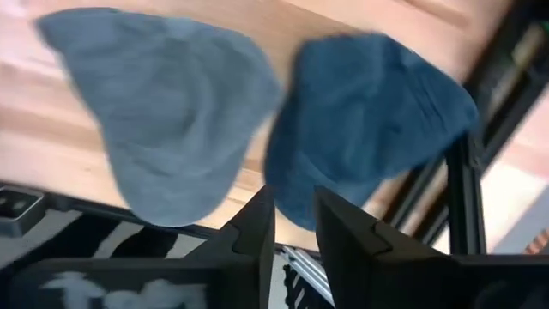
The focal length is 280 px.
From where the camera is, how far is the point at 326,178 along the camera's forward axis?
0.303 m

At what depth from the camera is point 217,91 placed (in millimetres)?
263

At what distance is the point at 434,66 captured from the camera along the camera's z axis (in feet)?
0.899

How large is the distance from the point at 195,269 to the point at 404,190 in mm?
344

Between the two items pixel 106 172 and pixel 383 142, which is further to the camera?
pixel 106 172

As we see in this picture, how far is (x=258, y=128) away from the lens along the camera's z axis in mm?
301

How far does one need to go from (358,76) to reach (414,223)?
0.656 feet

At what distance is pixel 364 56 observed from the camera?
263mm

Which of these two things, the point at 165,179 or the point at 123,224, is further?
the point at 123,224

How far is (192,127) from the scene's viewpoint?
0.277 meters

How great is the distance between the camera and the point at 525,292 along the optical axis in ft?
0.121

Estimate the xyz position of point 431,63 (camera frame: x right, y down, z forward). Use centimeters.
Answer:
(15.6, -8.8, 27.4)

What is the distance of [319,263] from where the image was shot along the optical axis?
386 mm

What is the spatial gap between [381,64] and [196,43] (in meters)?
0.171

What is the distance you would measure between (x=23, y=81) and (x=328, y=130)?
0.315 metres

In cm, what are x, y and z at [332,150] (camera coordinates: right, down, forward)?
(6.2, -0.3, 29.2)

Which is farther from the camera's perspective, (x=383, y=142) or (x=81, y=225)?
(x=81, y=225)
